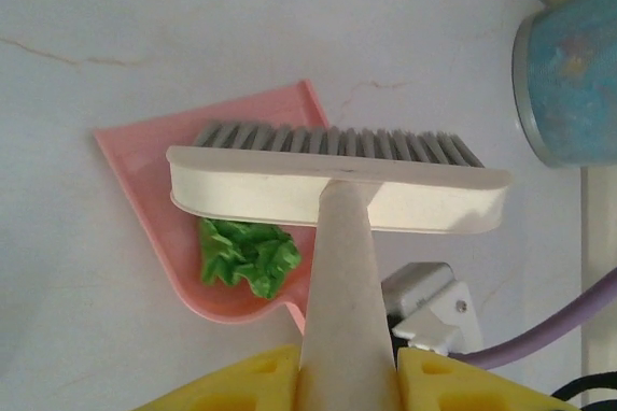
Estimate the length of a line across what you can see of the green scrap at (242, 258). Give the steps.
True span ≈ 5.5 cm
Opposite edges: (200, 255), (298, 264)
Span in pixels = √((298 - 200)² + (264 - 255)²) = 98 px
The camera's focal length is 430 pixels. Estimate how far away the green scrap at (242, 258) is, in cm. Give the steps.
Distance = focal length × true span / span in pixels = 430 × 5.5 / 98 = 24.1 cm
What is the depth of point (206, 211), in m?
0.19
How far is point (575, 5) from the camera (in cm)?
48.6
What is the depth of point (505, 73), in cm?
50.8
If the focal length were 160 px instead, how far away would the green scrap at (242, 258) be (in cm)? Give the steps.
Distance = focal length × true span / span in pixels = 160 × 5.5 / 98 = 9.0 cm
